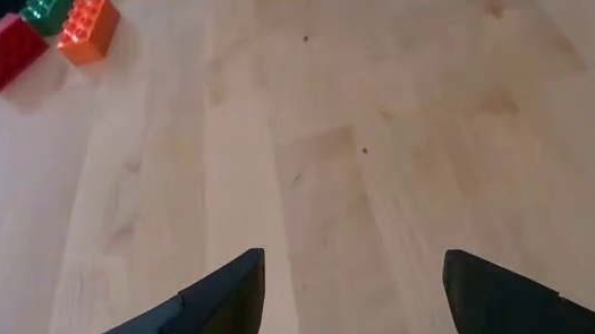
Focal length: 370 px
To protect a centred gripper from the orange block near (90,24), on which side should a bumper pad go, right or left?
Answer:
left
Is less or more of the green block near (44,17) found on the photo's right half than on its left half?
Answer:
less
